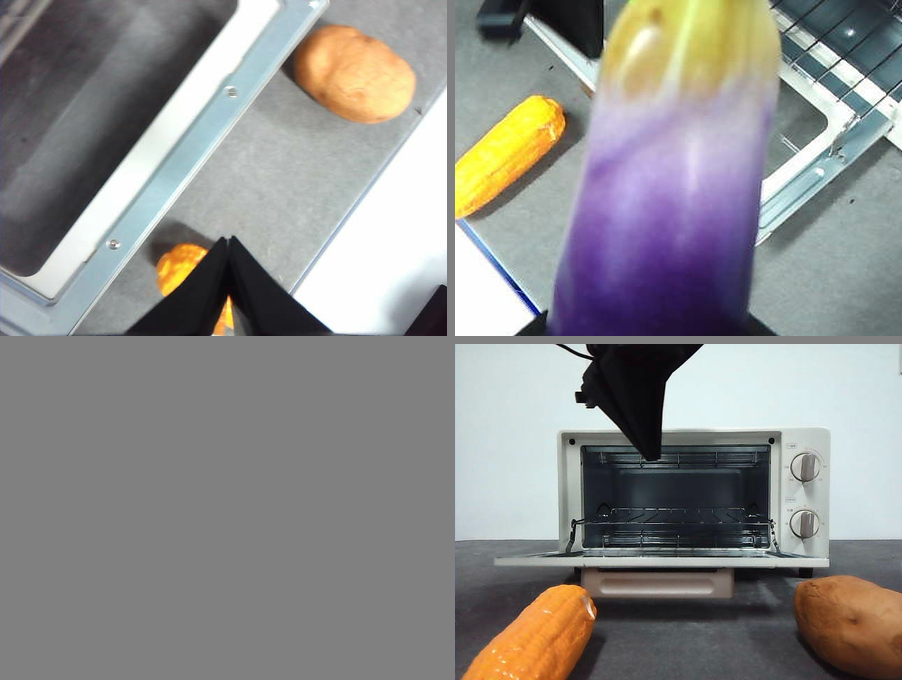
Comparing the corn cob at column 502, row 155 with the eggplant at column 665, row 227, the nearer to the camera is the eggplant.
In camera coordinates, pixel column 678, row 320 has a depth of 8.4 cm.
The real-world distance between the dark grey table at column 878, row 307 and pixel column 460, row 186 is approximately 35.2 cm.
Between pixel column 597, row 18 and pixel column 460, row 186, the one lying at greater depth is pixel column 460, row 186.
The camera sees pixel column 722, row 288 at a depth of 8.9 cm.
